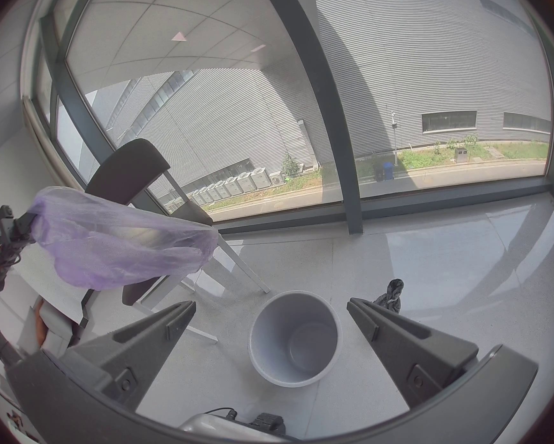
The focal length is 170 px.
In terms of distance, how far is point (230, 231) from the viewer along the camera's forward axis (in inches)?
43.92

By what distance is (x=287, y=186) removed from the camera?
84.6cm

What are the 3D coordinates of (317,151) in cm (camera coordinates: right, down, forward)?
(17.7, -30.3, 67.7)

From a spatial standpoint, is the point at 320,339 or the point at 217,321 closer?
the point at 320,339

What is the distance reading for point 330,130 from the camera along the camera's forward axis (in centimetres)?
45.4

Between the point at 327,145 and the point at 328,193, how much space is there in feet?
0.804

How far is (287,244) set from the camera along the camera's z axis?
86.1cm

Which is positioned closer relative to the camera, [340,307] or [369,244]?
[340,307]

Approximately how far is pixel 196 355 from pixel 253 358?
19.47 inches

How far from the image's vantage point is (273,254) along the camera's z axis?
0.849 metres

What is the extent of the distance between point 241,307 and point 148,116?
3.731ft

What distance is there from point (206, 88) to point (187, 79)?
0.109 meters

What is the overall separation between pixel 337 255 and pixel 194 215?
0.589m

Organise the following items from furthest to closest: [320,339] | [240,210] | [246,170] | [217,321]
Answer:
[240,210] → [246,170] → [217,321] → [320,339]

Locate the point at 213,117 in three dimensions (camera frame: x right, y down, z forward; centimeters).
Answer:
(-29.0, -48.1, 65.1)

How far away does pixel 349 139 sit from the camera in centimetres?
45.6

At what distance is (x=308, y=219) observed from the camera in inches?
34.12

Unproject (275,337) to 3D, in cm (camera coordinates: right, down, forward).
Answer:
(-0.1, 35.7, 45.2)

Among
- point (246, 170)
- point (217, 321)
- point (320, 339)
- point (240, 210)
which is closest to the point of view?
point (320, 339)

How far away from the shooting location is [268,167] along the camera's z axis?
0.796m

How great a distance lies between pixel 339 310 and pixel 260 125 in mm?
794

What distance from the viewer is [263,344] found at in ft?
1.290

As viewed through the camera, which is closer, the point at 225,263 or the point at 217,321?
the point at 217,321
